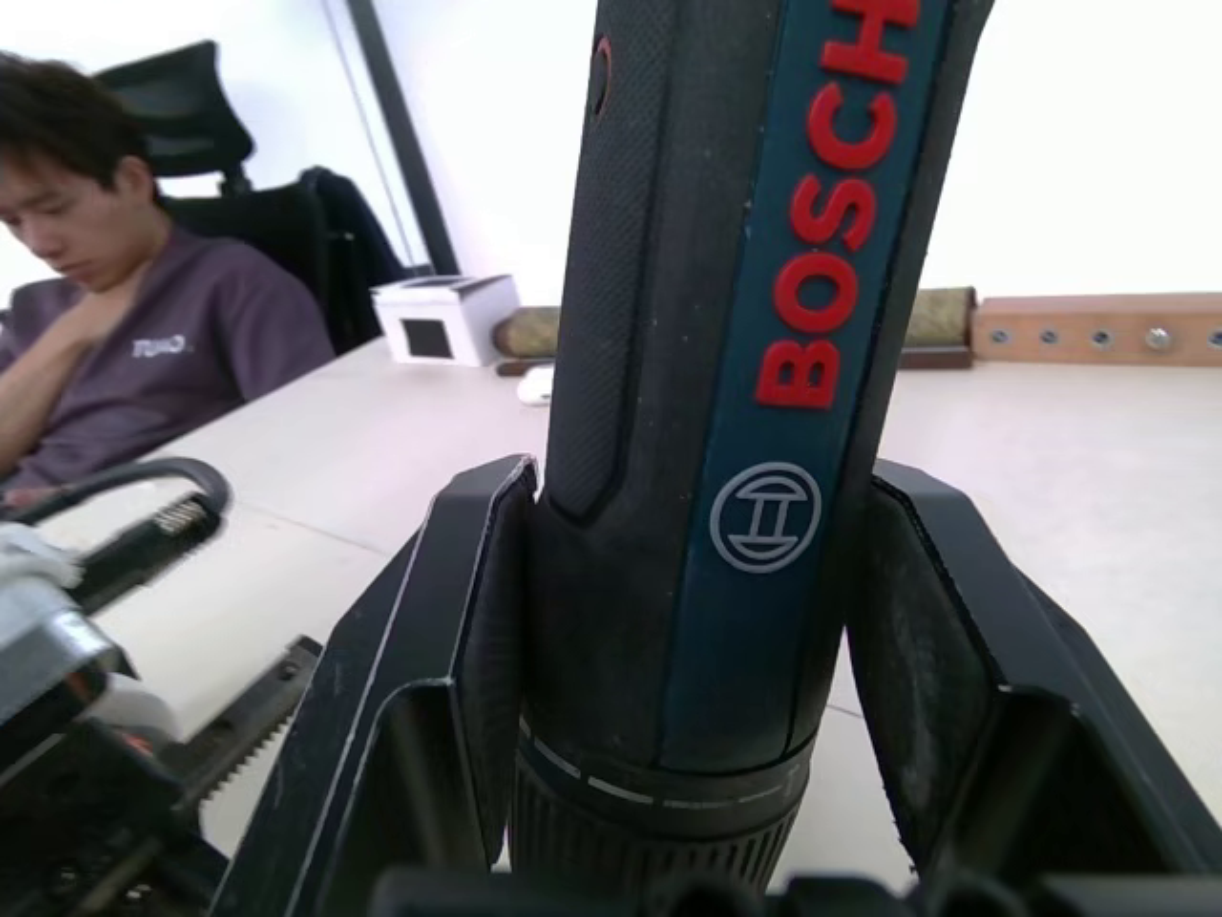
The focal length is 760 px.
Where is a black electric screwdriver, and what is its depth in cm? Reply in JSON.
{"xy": [766, 142], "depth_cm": 6.0}
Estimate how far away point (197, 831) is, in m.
0.156
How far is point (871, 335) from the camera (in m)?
0.068
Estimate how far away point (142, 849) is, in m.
0.145
